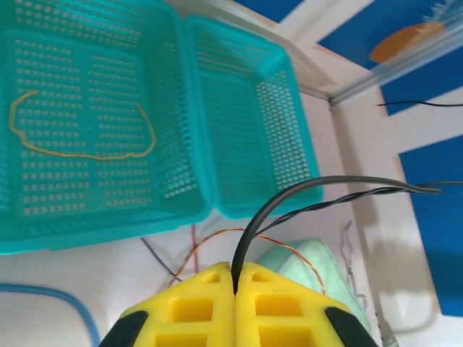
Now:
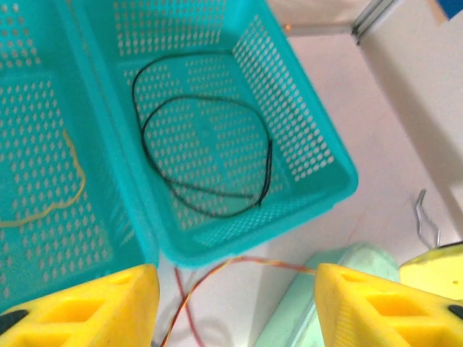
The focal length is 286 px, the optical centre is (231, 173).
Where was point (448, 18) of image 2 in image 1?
[388, 114]
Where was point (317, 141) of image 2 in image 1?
[302, 165]
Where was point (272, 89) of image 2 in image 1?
[280, 122]
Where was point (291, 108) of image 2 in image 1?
[290, 139]
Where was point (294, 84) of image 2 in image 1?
[297, 124]
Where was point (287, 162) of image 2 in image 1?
[276, 175]
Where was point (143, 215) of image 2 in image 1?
[208, 176]
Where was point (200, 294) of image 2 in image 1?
[205, 247]
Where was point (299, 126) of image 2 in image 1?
[292, 152]
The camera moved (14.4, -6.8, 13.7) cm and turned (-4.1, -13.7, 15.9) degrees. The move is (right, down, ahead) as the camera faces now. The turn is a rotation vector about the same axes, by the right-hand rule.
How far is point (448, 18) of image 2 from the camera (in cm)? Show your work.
Match in image 1: (388, 114)
Lens distortion: small
Corrected for the turn = (388, 114) rotated by (4.1, 13.7, -15.9) degrees = (465, 19)
Shift in x = 465 - 448 = 17 px
Pixels from centre = 465 - 231 = 234 px
Depth = (focal length * move right - pixels from centre * move ahead) / shift = (286 * 14.4 - 234 * 13.7) / 17 = (4118.4 - 3205.8) / 17 = 912.6 / 17 = 53.7 cm
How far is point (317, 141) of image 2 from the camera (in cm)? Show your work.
Match in image 1: (302, 165)
Lens distortion: small
Corrected for the turn = (302, 165) rotated by (4.1, 13.7, -15.9) degrees = (372, 112)
Shift in x = 372 - 317 = 55 px
Pixels from centre = 372 - 231 = 141 px
Depth = (focal length * move right - pixels from centre * move ahead) / shift = (286 * 14.4 - 141 * 13.7) / 55 = (4118.4 - 1931.7) / 55 = 2186.7 / 55 = 39.8 cm
